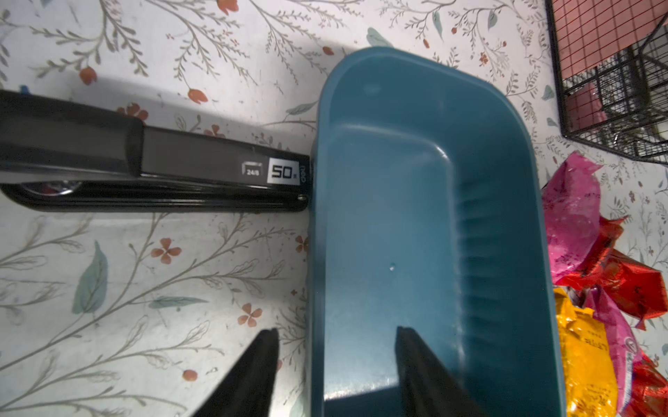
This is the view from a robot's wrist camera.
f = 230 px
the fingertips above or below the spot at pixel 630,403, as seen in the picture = Above.
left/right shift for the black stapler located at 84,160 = Left: 0.093 metres.
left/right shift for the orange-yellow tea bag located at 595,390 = Right: 0.210 metres.
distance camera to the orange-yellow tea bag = 0.187 metres.
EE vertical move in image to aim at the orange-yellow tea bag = Down.
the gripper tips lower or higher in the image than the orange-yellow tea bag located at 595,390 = Higher.
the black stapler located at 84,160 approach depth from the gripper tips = 0.023 metres.
